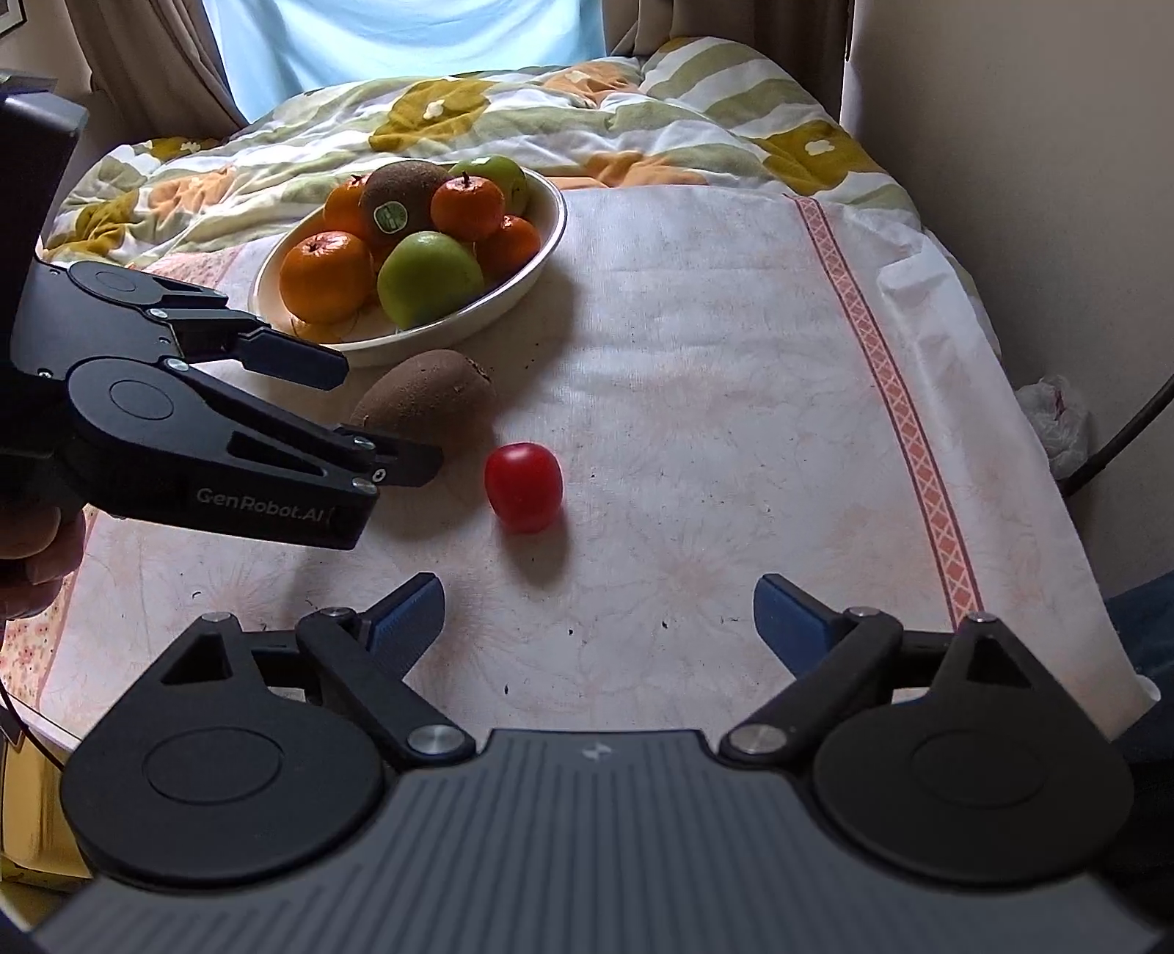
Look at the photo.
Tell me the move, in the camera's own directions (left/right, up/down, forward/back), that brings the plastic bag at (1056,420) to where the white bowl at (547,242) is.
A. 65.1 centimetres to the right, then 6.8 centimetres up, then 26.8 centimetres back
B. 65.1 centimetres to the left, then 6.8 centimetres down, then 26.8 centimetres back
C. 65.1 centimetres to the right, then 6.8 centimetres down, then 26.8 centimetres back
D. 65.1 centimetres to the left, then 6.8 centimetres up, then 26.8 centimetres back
D. 65.1 centimetres to the left, then 6.8 centimetres up, then 26.8 centimetres back
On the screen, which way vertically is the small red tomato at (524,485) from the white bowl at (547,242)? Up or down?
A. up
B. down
B. down
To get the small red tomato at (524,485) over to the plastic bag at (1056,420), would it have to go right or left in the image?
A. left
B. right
B. right
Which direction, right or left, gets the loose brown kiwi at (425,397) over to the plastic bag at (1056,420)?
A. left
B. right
B. right
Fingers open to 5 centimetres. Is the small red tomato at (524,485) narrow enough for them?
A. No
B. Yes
B. Yes
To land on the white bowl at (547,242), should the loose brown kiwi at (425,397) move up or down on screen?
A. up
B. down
A. up
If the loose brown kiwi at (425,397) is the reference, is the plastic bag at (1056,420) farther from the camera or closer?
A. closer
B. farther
B. farther
